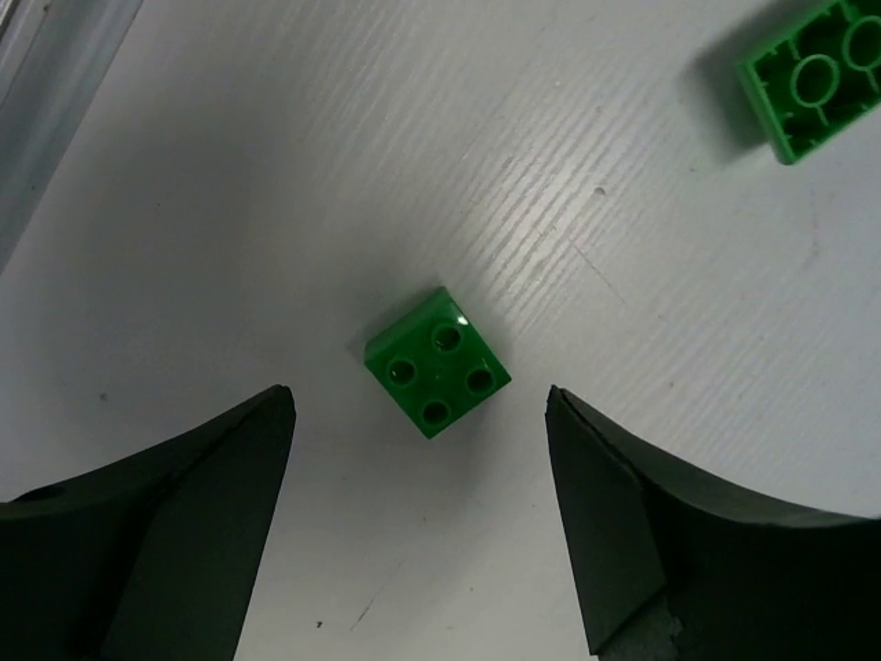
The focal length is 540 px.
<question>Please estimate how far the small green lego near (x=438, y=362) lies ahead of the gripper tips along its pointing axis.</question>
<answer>0.011m</answer>
